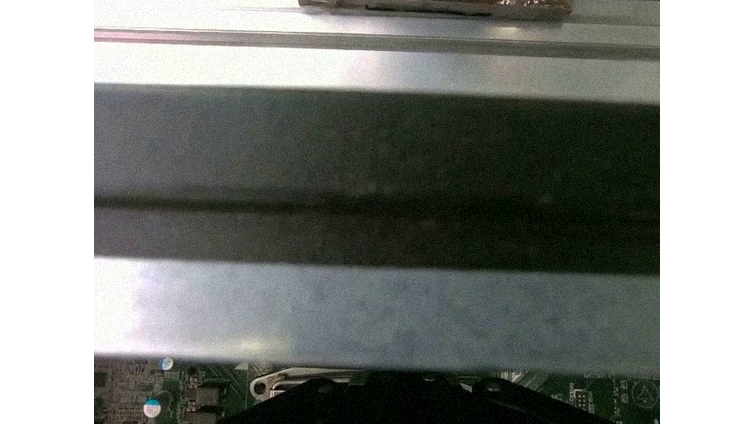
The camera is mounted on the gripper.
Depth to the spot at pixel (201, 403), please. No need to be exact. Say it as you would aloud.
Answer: Sixteen centimetres
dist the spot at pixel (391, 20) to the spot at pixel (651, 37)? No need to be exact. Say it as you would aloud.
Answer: Sixteen centimetres
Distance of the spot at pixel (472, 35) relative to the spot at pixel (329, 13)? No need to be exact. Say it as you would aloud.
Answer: Nine centimetres
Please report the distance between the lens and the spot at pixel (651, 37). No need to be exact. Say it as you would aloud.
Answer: Twenty-one centimetres
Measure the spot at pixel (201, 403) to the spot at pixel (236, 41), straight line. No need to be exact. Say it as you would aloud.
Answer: Nineteen centimetres
